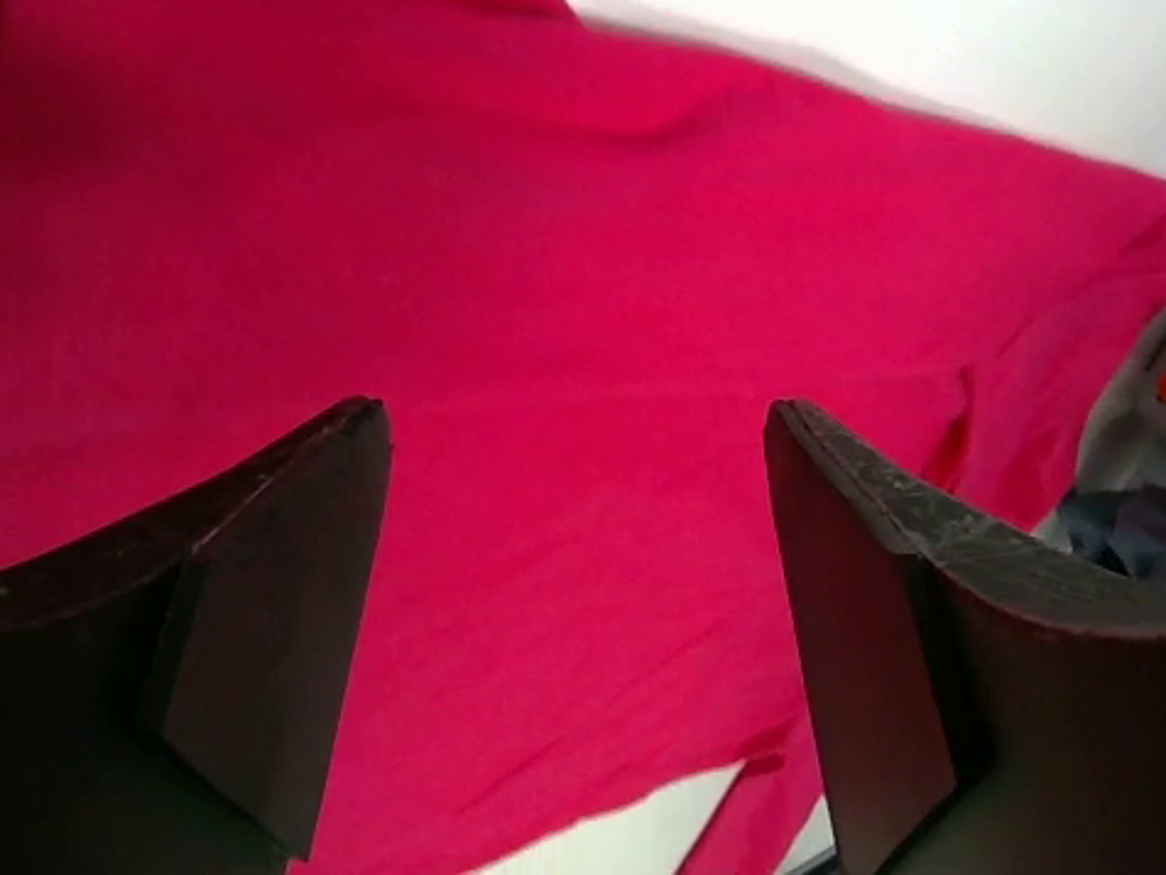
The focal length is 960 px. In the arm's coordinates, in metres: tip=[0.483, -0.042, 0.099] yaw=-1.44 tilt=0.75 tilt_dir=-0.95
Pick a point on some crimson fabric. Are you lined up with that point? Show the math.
Crimson fabric: at (295, 150)
Going straight down, the gripper lands at: (347, 228)
Gap right in the picture ≈ -0.009 m
Gap up in the picture ≈ 0.019 m
Picture right, in the arm's axes = (cos(yaw), sin(yaw)) = (cos(-1.44), sin(-1.44)) = (0.130, -0.991)
Picture up, in the arm's axes = (-sin(yaw), cos(yaw)) = (0.991, 0.130)
Move = gap right × picture right + gap up × picture up = -0.009 × (0.130, -0.991) + 0.019 × (0.991, 0.130) = (0.018, 0.011) m
Target = tip + move = (0.483, -0.042) + (0.018, 0.011) = (0.501, -0.031) m
Distance to move = √(0.018² + 0.011²) = 0.021 m
Lined up (within 0.02 m)? 0.021 ≥ 0.02, so no
